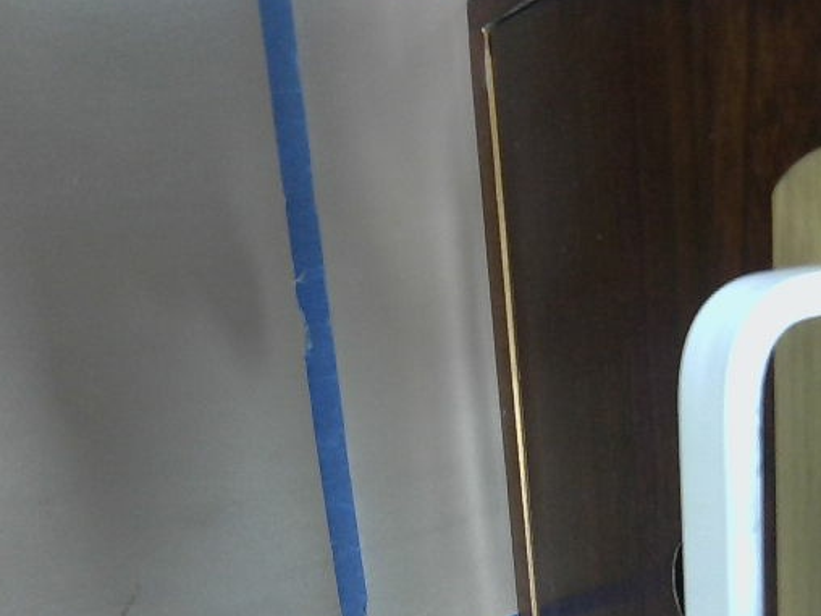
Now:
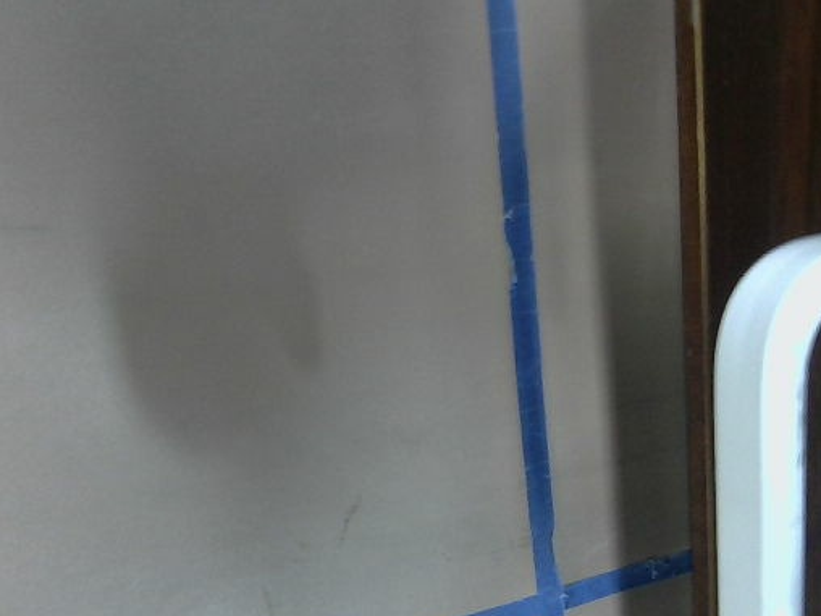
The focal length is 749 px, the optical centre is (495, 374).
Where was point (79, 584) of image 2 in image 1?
out of view
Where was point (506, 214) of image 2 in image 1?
[297, 278]
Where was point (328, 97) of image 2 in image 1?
[87, 158]
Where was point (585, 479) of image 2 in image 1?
[399, 550]
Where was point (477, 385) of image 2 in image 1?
[272, 458]
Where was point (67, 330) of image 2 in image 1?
out of view
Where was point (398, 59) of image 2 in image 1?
[167, 118]
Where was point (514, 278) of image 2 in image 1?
[309, 344]
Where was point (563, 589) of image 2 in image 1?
out of view
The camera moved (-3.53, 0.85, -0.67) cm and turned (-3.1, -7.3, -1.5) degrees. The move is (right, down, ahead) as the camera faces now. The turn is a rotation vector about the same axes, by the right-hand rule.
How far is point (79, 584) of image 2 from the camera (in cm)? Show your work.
In image 1: out of view, so can't triangulate
Depth by eye ≈ 22.9 cm
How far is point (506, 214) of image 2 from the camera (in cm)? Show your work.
In image 1: (297, 278)
Lens distortion: small
Without the rotation = (297, 278) rotated by (3.1, 7.3, 1.5) degrees = (398, 235)
Disparity in x = 398 - 506 = -108 px
Pixels from centre = 398 - 495 = -97 px
Depth = (focal length · move right - pixels from centre · move ahead) / disparity = (749 · (-3.53) - (-97) · (-0.67)) / (-108) = (-2643.97 - 64.99) / (-108) = -2708.96 / (-108) = 25.1 cm
